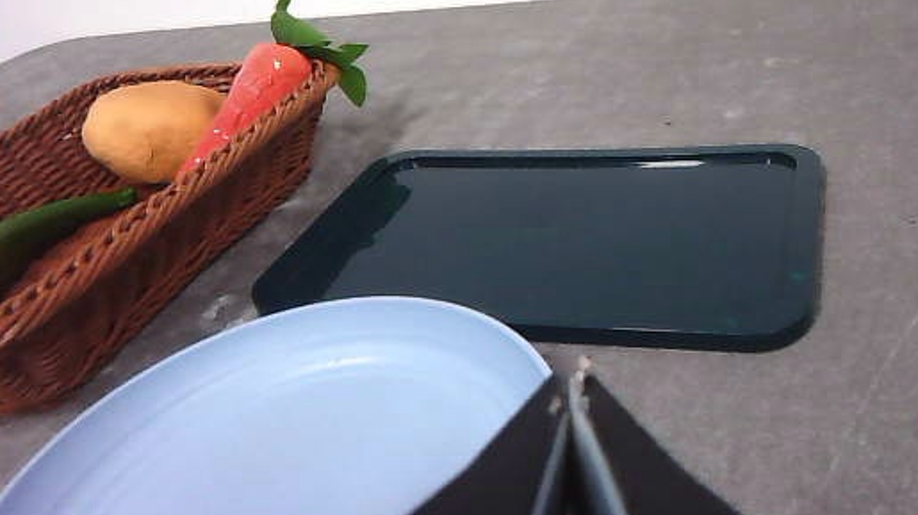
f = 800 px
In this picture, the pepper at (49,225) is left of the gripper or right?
Left.
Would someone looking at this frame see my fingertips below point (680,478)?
No.
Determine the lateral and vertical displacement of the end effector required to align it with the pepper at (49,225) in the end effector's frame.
Left: 292 millimetres / down: 84 millimetres.
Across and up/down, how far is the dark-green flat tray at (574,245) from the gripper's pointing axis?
Right: 3 millimetres / down: 72 millimetres.
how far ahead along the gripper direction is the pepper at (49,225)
311 millimetres.
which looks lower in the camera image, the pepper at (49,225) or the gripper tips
The gripper tips.
